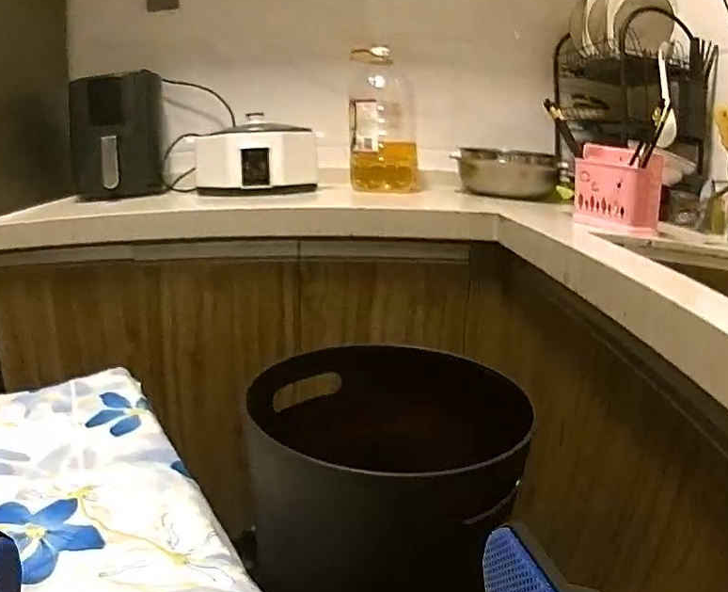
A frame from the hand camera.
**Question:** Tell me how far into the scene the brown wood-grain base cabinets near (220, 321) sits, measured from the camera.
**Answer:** The brown wood-grain base cabinets near (220, 321) has a depth from the camera of 38.5 inches.

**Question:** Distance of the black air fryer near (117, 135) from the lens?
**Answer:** The black air fryer near (117, 135) has a depth from the camera of 45.3 inches.

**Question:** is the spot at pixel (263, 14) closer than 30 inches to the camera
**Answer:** no

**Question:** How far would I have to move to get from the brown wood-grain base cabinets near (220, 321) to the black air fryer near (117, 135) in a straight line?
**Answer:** Going straight from the brown wood-grain base cabinets near (220, 321) to the black air fryer near (117, 135) covers 20.7 inches.

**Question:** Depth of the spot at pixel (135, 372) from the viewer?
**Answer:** The spot at pixel (135, 372) sits 38.9 inches from the camera.

